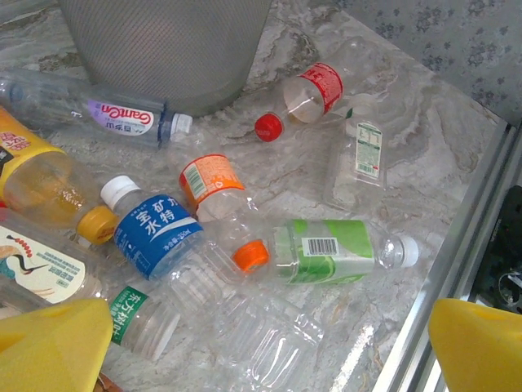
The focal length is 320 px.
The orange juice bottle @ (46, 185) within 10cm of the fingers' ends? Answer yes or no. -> no
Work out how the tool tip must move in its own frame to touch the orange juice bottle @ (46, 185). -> 18.3cm left / 3.2cm down / 16.7cm forward
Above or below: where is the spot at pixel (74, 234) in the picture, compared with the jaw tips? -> above
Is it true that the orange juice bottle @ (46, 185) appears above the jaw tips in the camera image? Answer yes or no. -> yes
